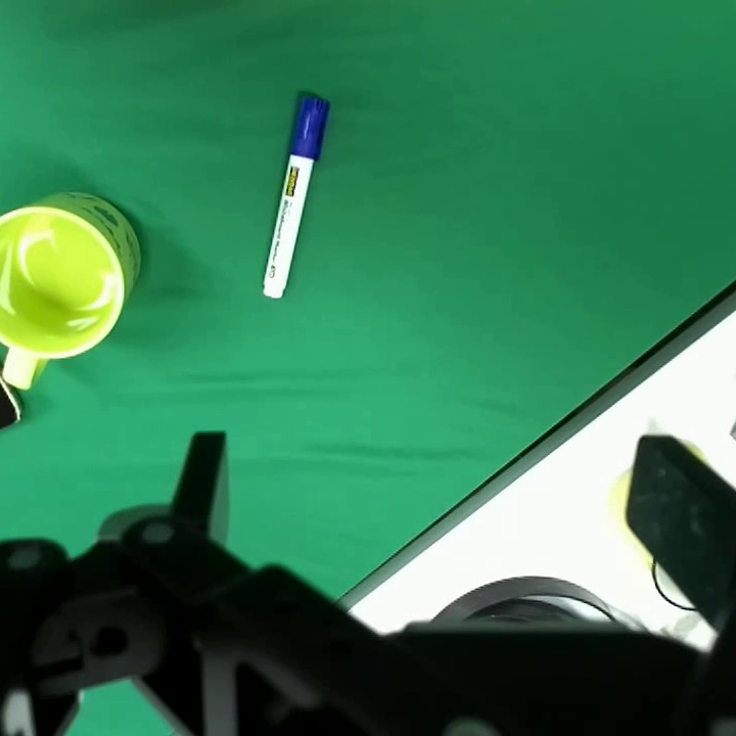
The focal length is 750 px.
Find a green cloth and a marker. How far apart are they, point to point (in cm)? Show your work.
Green cloth: at (587, 149), depth ≈ 51.6 cm
Marker: at (314, 108), depth ≈ 47.8 cm
Offset in the image plane ≈ 18.9 cm
Depth offset = 51.6 − 47.8 = 3.8 cm
Total distance = √(offset in the image plane² + depth offset²) = √(18.9² + 3.8²) = 19.3 cm
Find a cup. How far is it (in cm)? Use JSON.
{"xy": [55, 254], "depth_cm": 48.5}
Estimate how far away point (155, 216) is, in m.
0.503
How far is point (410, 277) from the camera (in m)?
0.533
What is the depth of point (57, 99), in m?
0.474
